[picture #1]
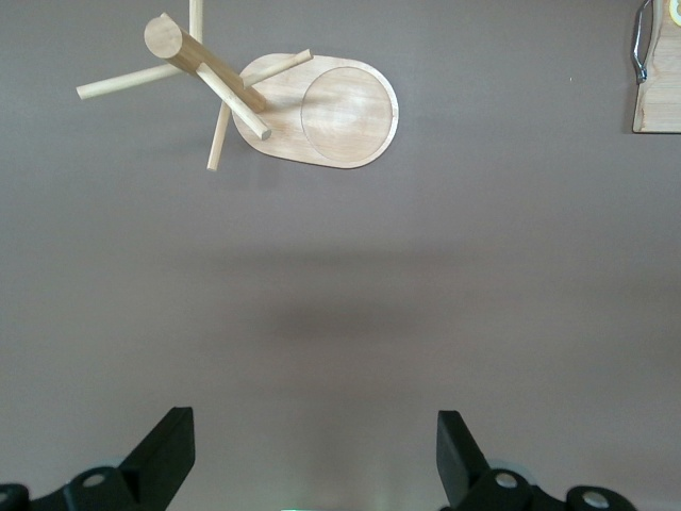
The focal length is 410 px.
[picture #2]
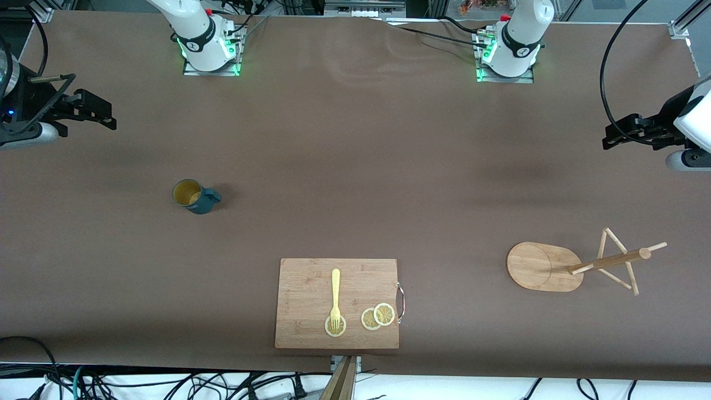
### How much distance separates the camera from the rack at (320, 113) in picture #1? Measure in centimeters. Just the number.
53

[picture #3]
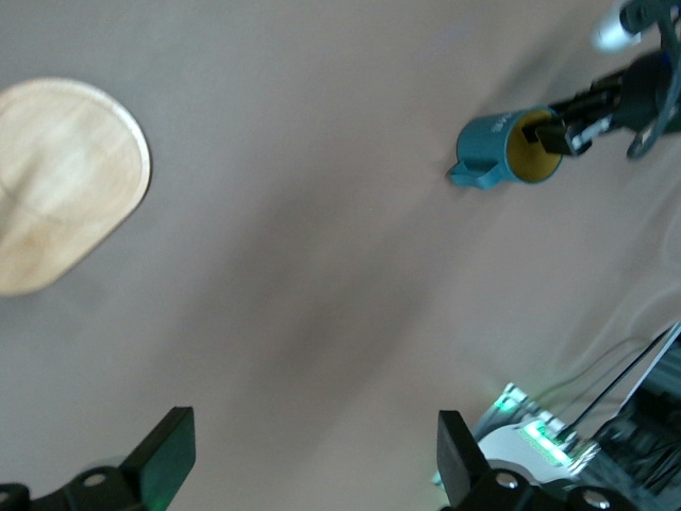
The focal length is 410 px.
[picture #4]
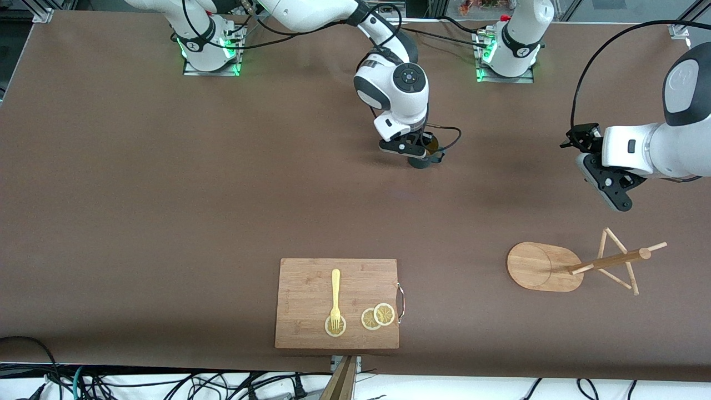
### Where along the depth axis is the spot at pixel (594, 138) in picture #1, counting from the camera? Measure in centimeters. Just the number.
54

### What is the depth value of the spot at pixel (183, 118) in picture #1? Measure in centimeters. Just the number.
54

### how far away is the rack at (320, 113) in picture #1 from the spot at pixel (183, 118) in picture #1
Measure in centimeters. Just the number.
18

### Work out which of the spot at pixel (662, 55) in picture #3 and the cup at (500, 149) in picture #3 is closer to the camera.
spot at pixel (662, 55) in picture #3

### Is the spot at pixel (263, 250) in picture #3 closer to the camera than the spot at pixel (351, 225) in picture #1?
Yes

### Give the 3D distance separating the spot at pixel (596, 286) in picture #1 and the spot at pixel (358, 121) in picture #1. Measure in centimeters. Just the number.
41

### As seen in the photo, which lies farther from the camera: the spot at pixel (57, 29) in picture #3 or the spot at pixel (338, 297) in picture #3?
spot at pixel (338, 297) in picture #3

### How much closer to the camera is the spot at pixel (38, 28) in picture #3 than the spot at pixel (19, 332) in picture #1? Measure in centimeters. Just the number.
26

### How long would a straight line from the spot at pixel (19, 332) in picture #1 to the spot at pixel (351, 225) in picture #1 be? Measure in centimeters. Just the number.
52

